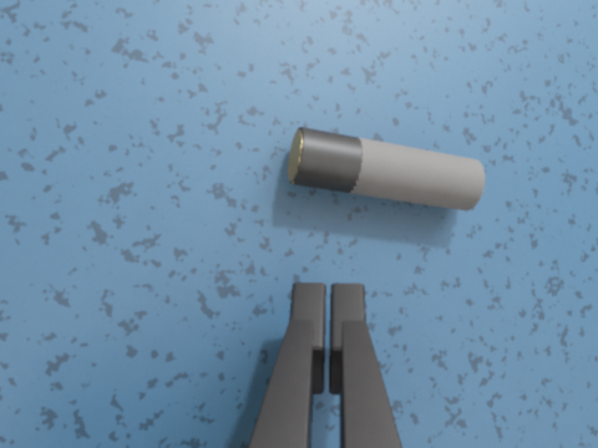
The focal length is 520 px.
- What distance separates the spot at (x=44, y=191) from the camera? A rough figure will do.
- 5 inches
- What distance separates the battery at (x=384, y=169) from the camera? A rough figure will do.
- 5 inches
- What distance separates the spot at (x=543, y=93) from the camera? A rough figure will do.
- 6 inches
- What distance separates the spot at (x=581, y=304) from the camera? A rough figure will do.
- 6 inches
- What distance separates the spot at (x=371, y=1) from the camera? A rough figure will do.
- 6 inches
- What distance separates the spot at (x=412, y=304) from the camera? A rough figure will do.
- 5 inches
